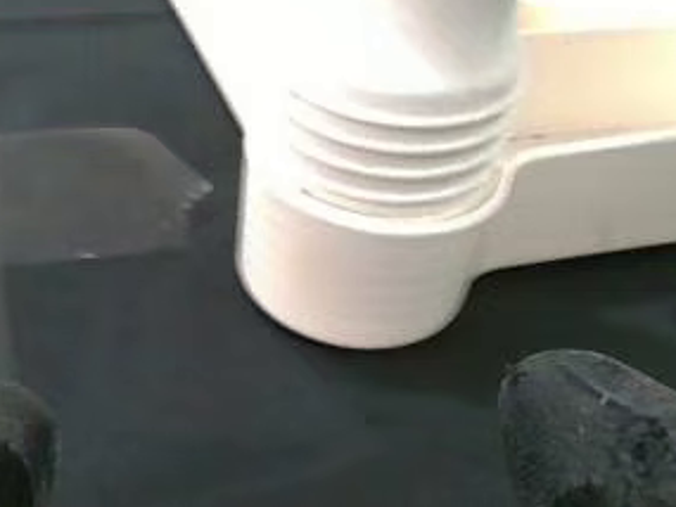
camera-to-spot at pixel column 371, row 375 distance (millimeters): 210
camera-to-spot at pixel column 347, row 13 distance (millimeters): 176
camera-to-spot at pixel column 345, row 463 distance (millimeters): 192
